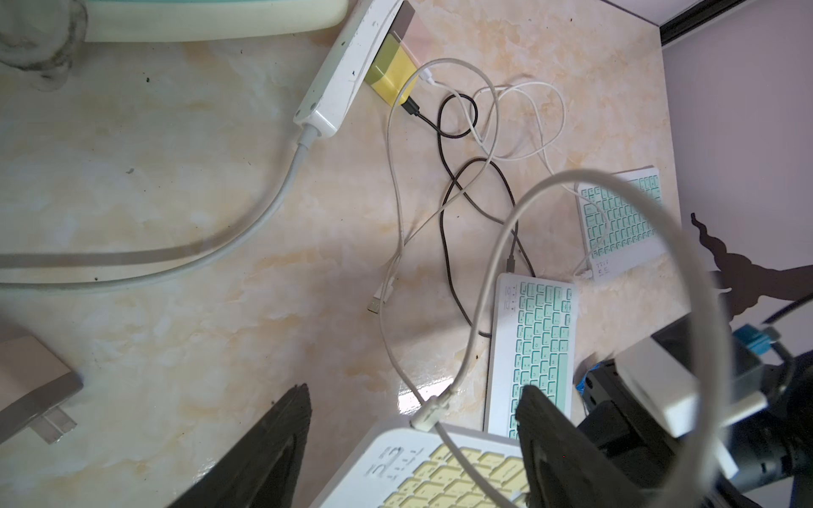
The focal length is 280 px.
Query: How far ahead of your fingertips is the yellow keyboard at x=438, y=485, counting only the way the gripper faces? Report lengths in cm. A rough figure will do. Answer in JSON.
Result: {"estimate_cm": 2}
Query: End effector frame, image vertical: up or down toward the yellow keyboard at x=438, y=485? Answer in JSON.
Result: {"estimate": "down"}
